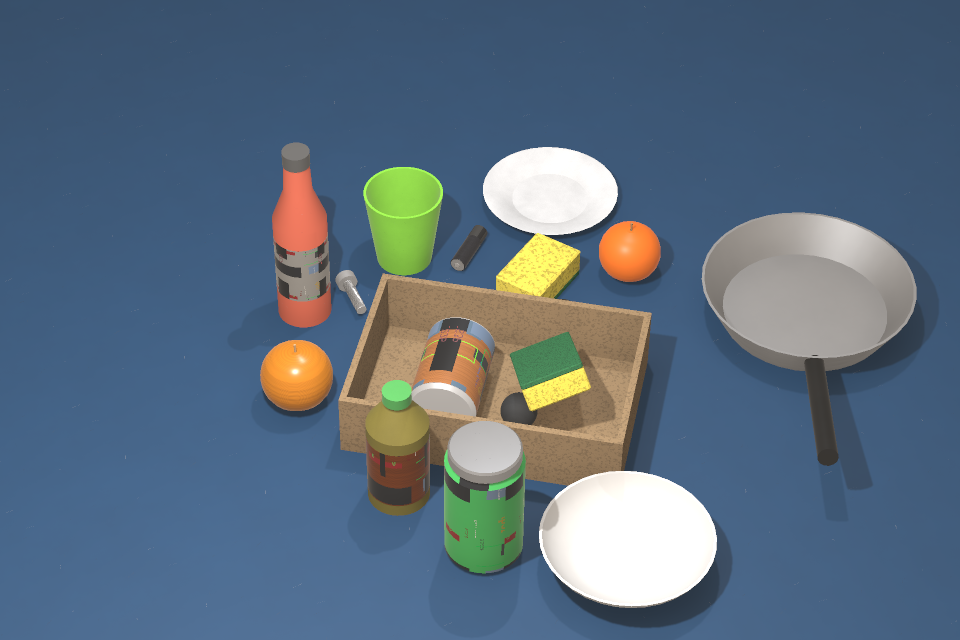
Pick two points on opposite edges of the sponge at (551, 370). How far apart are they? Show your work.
Real size: about 6.9 cm
Endpoints: (519, 383), (580, 359)
Size in the image = sqrt((580 - 519)^2 + (383 - 359)^2) = 66 px
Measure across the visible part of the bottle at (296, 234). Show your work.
Real size: about 5.9 cm
Endpoints: (273, 236), (327, 233)
Size in the image = sqrt((327 - 273)^2 + (236 - 233)^2) = 54 px
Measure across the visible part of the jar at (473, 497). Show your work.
Real size: about 7.9 cm
Endpoints: (444, 497), (524, 497)
Size in the image = 524 - 444 = 80 px
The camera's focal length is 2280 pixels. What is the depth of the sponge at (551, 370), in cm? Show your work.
Depth = focal length * real size / size in the image = 2280 * 6.9 / 66 = 238.4 cm
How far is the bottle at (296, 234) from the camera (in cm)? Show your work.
Depth = focal length * real size / size in the image = 2280 * 5.9 / 54 = 249.1 cm
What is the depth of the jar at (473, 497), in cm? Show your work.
Depth = focal length * real size / size in the image = 2280 * 7.9 / 80 = 225.2 cm
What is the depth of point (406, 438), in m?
2.289
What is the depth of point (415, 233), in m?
2.573
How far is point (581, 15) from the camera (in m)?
2.994
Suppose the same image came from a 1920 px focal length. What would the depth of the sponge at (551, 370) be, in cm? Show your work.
Depth = focal length * real size / size in the image = 1920 * 6.9 / 66 = 200.7 cm
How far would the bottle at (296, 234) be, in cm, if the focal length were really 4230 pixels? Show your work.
Depth = focal length * real size / size in the image = 4230 * 5.9 / 54 = 462.2 cm
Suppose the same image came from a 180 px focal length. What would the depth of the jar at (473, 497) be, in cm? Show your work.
Depth = focal length * real size / size in the image = 180 * 7.9 / 80 = 17.8 cm
